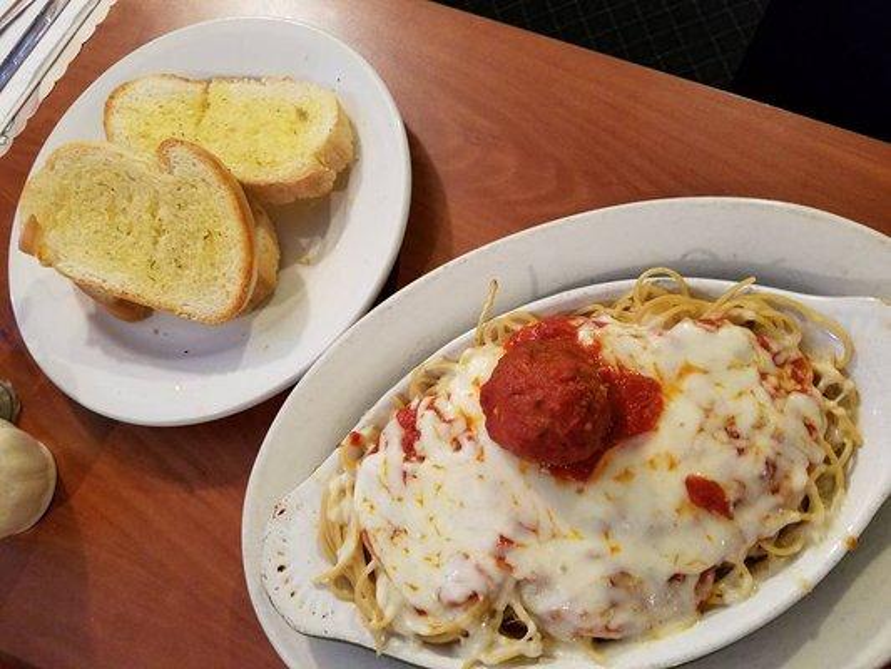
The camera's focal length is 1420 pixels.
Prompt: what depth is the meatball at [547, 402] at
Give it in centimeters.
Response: 50.8

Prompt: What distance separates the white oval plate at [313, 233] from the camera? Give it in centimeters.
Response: 66.1

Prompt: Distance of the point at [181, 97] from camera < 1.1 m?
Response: Yes.

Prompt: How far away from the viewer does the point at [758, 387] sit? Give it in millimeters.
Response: 541

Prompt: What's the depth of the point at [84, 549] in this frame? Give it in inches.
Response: 25.8

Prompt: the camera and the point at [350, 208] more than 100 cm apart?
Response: No.

